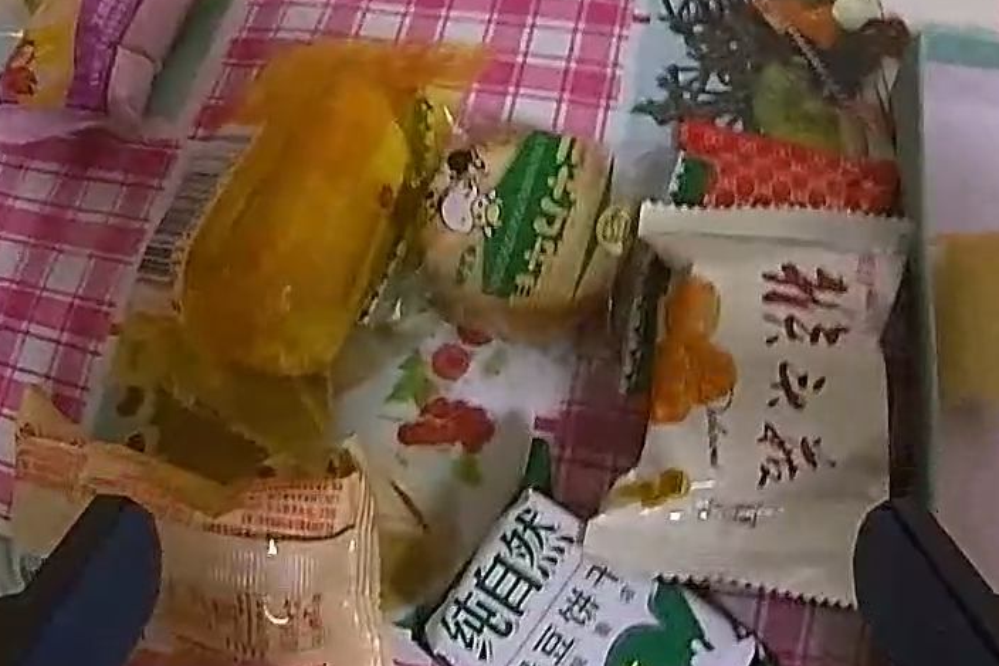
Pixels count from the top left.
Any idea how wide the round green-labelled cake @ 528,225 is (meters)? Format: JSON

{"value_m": 0.047}

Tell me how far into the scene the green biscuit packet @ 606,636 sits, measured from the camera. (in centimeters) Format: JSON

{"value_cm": 16.3}

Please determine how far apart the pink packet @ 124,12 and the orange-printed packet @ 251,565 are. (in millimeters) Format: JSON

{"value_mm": 165}

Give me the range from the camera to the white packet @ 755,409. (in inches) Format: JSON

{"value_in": 6.8}

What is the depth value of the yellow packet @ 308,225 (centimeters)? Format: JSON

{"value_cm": 18.9}

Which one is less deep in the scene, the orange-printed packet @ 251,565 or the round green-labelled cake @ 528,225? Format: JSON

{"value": "orange-printed packet"}

